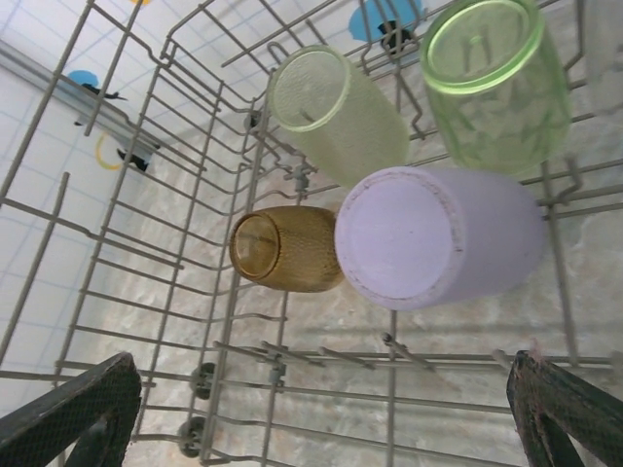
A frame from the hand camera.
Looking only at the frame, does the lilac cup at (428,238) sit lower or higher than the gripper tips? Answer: Higher
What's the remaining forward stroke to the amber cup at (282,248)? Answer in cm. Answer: 15.8 cm
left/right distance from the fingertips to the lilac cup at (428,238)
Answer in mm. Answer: 42 mm right
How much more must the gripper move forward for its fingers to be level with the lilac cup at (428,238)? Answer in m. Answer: 0.064 m
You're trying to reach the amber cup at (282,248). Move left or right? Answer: Left
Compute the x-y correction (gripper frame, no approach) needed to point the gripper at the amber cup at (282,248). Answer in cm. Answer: 2.6 cm left, then 5.0 cm down
